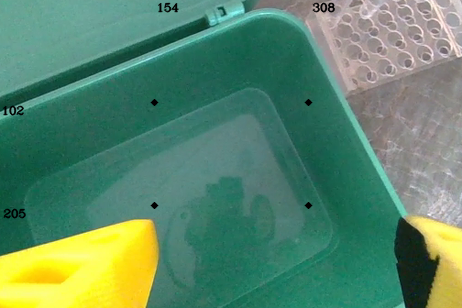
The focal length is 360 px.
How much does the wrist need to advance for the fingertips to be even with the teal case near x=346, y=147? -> 9.5 cm
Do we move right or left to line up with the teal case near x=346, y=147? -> right
